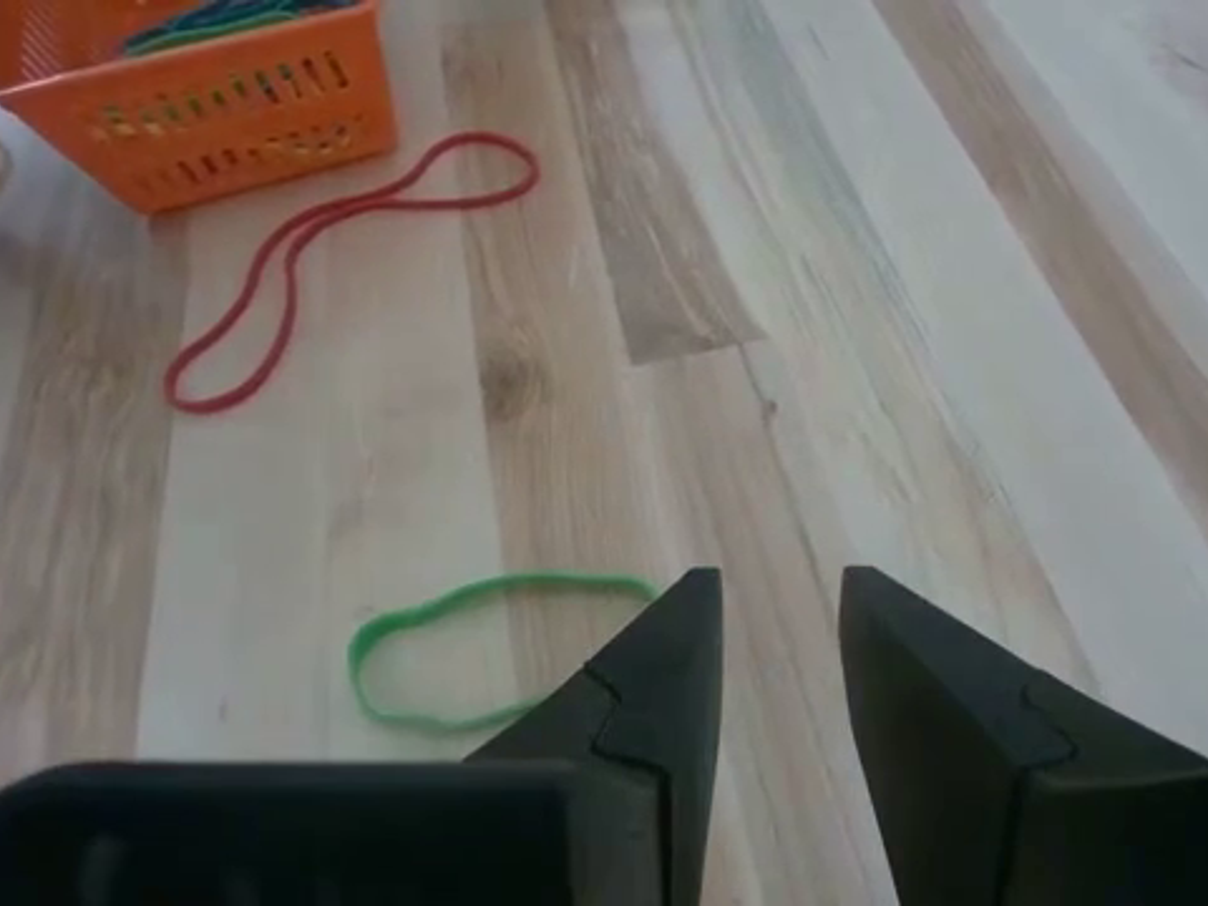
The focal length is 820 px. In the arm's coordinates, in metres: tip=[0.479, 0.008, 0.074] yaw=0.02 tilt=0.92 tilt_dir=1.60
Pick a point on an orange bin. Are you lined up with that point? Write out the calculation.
Orange bin: pixel (212, 117)
Spot straight below the gripper: (757, 749)
Offset right in the image ~ -0.166 m
Offset up in the image ~ 0.181 m
Image right, in the arm's axes = (cos(yaw), sin(yaw)) = (cos(0.02), sin(0.02)) = (1.000, 0.020)
Image up, in the arm's axes = (-sin(yaw), cos(yaw)) = (-0.020, 1.000)
Move = offset right * image right + offset up * image up = -0.166 * (1.000, 0.020) + 0.181 * (-0.020, 1.000) = (-0.170, 0.178) m
New position = tip + move = (0.479, 0.008) + (-0.170, 0.178) = (0.309, 0.186) m
Distance to move = sqrt((-0.170)**2 + 0.178**2) = 0.246 m
Lined up (within 0.02 m)? 0.246 >= 0.02, so no
